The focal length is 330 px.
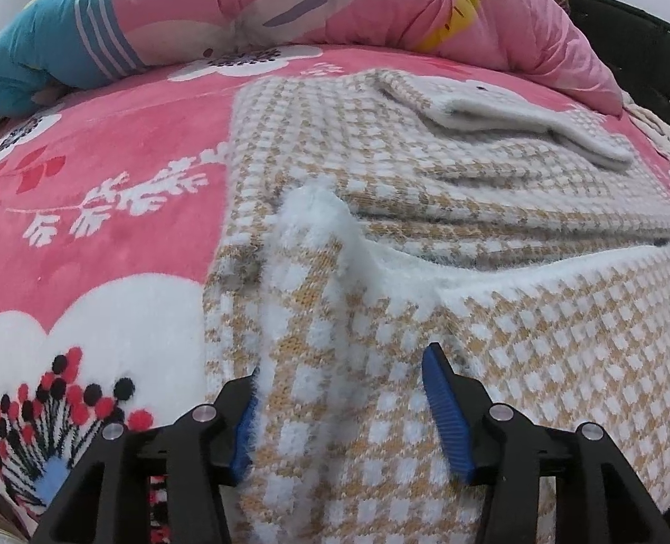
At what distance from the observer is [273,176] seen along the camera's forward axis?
0.145m

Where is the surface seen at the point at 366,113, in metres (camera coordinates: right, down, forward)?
(0.019, -0.103, 0.192)

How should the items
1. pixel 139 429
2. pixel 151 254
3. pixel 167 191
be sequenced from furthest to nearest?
pixel 167 191, pixel 151 254, pixel 139 429

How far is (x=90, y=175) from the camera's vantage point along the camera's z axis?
20.2cm

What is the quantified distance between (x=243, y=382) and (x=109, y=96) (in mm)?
515

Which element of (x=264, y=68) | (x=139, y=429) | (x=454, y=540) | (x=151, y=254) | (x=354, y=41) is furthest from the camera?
(x=354, y=41)

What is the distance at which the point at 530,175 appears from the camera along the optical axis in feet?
0.574

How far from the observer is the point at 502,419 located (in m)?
0.070

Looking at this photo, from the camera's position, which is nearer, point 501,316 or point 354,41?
point 501,316

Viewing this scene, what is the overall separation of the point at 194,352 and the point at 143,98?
386mm

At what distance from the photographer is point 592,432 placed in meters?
0.058

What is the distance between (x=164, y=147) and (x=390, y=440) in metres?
0.256

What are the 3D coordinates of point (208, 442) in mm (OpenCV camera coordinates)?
(-33, 43, 70)

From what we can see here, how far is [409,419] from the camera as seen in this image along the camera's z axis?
0.099 meters

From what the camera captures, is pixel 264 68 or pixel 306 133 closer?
pixel 306 133

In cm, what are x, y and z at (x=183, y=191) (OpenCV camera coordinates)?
(-9.7, -5.1, 18.7)

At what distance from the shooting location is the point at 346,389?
9.9 cm

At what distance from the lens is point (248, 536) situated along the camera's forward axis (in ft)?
0.215

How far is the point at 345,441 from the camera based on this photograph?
94 mm

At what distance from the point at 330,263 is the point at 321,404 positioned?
0.042 meters

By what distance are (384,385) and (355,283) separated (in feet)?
0.123

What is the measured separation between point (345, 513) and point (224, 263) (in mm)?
103
